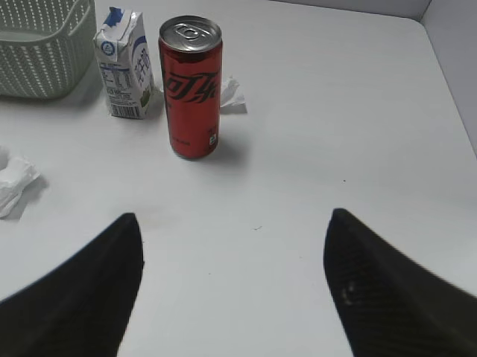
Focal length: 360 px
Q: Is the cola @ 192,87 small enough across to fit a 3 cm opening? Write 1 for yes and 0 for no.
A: 0
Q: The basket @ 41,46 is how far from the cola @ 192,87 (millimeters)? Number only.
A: 168
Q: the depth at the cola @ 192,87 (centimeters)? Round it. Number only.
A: 33
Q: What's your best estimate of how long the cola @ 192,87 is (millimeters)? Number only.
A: 150
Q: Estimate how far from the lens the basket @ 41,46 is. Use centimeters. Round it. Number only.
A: 37
